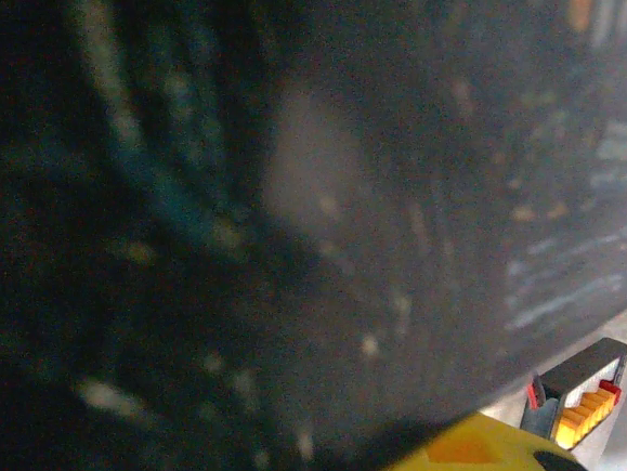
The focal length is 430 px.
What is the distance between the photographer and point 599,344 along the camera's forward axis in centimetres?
34.0

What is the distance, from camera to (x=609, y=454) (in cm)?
52.5

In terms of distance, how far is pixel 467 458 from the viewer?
6.0 cm

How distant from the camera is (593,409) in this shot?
29.9cm

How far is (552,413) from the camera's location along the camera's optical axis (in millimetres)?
267

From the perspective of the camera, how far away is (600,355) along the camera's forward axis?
32.5 cm

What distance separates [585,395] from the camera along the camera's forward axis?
302 millimetres

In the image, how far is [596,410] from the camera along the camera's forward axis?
300mm

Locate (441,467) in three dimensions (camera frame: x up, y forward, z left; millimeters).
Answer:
(-32, 57, -18)

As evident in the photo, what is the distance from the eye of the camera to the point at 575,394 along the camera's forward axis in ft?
0.934

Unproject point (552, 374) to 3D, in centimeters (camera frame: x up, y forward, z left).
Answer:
(-9.6, 28.8, -16.5)
